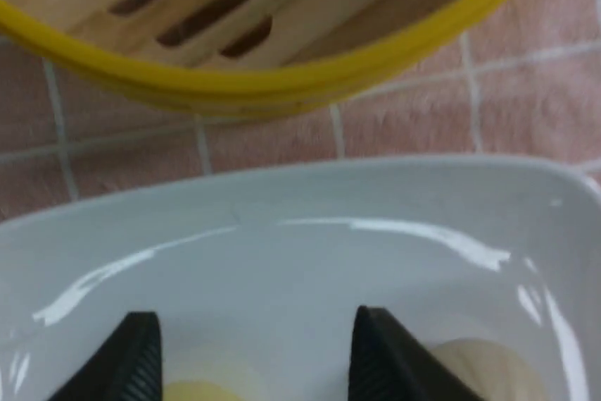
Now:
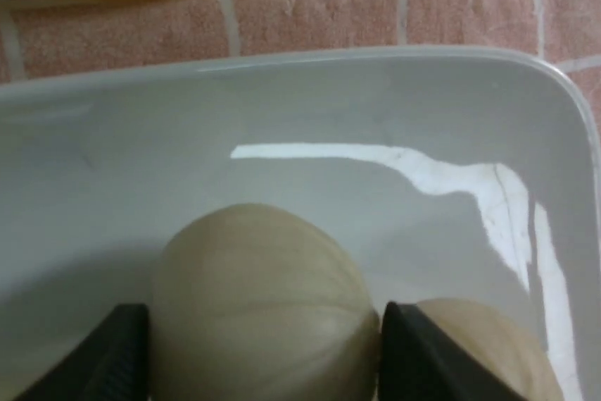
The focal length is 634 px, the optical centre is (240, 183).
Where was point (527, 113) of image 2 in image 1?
[591, 191]
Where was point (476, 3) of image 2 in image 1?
[545, 106]
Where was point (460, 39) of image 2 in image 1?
[529, 135]
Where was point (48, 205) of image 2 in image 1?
[215, 238]
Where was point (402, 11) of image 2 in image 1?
[474, 116]
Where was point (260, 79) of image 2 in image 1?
[351, 168]
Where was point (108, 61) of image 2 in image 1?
[256, 155]
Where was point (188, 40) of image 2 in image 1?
[308, 141]
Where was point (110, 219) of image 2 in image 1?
[250, 249]
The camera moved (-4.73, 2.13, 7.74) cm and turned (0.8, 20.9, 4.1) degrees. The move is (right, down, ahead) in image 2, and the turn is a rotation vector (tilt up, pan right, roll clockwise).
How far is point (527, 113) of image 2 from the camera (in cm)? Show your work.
Match in image 1: (591, 191)
Lens distortion: small
Without the rotation = (591, 191) rotated by (-0.8, -20.9, -4.1) degrees = (330, 184)
Shift in x = 330 - 527 = -197 px
Pixels from centre = 330 - 240 = 90 px
Depth = (focal length × move right - pixels from centre × move ahead) / shift = (634 × (-4.73) - 90 × 7.74) / (-197) = (-2998.82 - 696.6) / (-197) = -3695.42 / (-197) = 18.8 cm
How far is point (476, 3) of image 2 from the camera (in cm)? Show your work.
Match in image 1: (545, 106)
Lens distortion: small
Without the rotation = (545, 106) rotated by (-0.8, -20.9, -4.1) degrees = (288, 110)
Shift in x = 288 - 476 = -188 px
Pixels from centre = 288 - 240 = 48 px
Depth = (focal length × move right - pixels from centre × move ahead) / shift = (634 × (-4.73) - 48 × 7.74) / (-188) = (-2998.82 - 371.52) / (-188) = -3370.34 / (-188) = 17.9 cm
